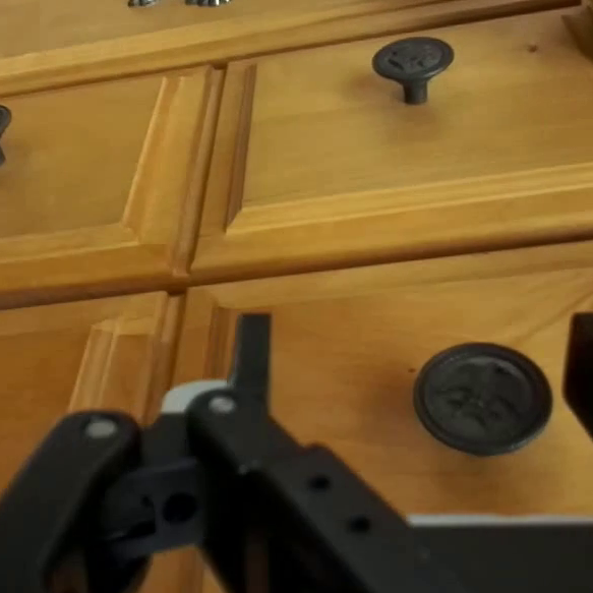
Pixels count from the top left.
Prompt: If the camera rolled a half turn around its lens axis, which side of the image would the round drawer knob be on, right or left?
Response: Left.

Prompt: The round drawer knob lands on which side, right or left, if the image is flipped top-to-bottom?
Response: Right.

